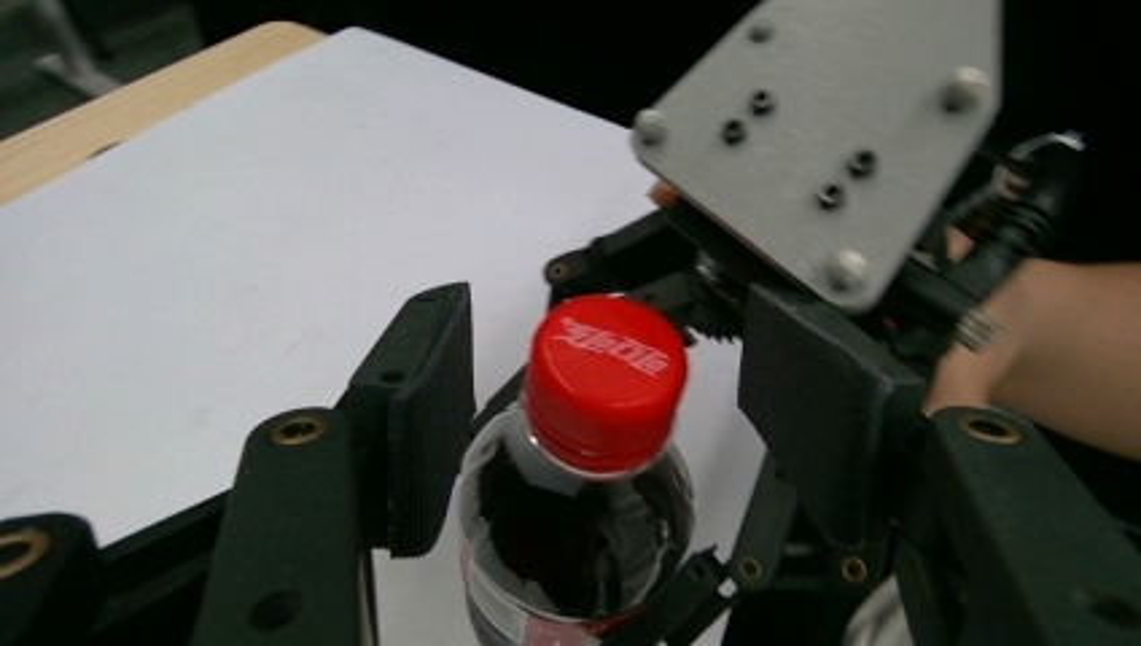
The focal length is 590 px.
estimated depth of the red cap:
4 inches
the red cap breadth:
1 inch
